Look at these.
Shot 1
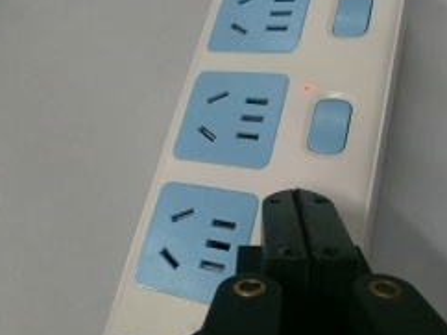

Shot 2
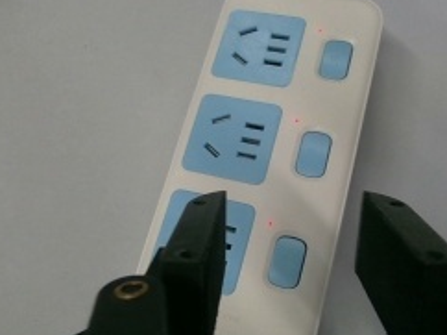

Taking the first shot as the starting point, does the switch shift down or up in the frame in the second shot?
Down.
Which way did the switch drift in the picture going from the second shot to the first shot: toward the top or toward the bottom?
Toward the top.
